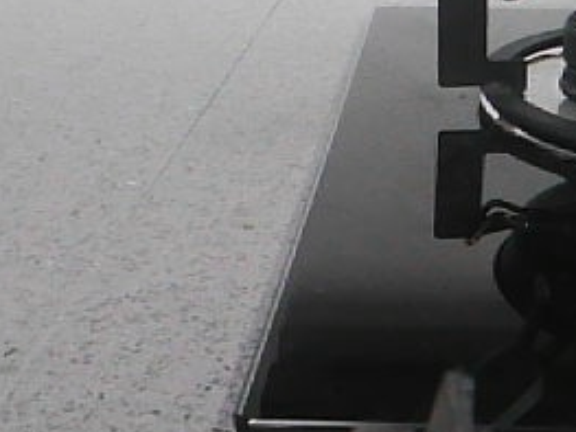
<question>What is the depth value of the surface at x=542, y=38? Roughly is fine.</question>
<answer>48 cm</answer>
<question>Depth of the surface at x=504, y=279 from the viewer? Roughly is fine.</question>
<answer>31 cm</answer>
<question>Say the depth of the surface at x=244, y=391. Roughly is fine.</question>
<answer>27 cm</answer>
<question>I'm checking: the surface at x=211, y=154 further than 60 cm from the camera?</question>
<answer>Nope</answer>
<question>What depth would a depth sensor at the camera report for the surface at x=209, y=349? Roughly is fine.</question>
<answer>29 cm</answer>
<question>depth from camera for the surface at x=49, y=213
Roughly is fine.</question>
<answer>38 cm</answer>
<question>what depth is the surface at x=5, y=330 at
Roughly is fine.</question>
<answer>31 cm</answer>
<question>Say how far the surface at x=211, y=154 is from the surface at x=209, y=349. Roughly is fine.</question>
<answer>15 cm</answer>
